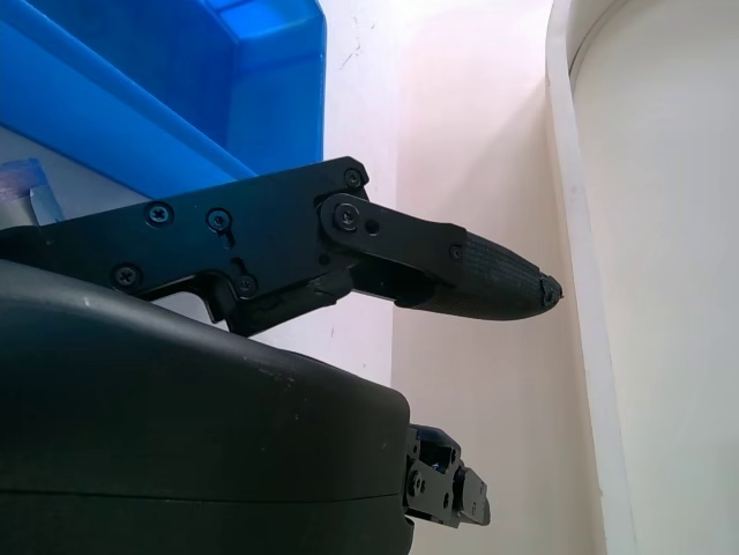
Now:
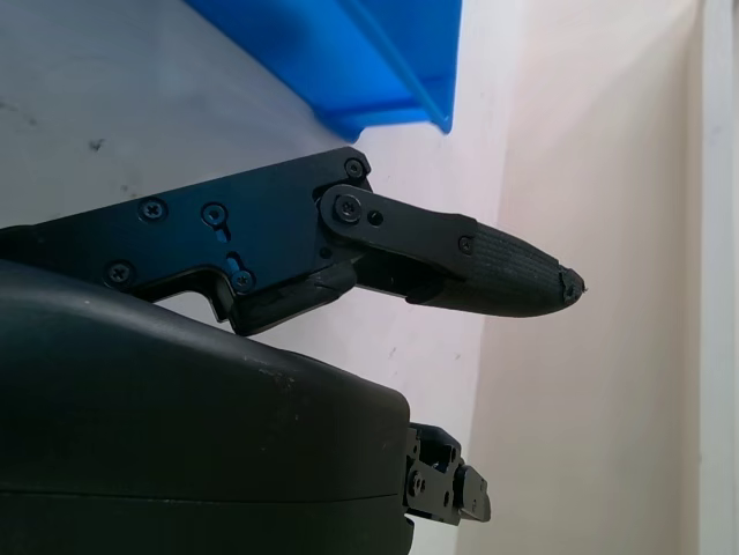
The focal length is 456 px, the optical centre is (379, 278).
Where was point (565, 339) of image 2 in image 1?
[465, 408]
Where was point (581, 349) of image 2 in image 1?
[481, 416]
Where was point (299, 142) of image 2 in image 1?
hidden
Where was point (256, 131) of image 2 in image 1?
hidden
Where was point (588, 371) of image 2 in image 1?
[489, 438]
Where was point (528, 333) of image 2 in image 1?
[431, 405]
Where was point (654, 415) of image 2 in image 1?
[552, 474]
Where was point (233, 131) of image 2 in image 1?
hidden
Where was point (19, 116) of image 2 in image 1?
out of view
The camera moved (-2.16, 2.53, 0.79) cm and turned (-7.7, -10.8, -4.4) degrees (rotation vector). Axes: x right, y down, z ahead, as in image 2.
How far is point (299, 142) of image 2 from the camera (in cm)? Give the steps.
In image 1: hidden, so can't triangulate
Estimated depth ~ 26.9 cm
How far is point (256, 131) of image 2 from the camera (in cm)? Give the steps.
In image 1: hidden, so can't triangulate
Estimated depth ~ 24.3 cm
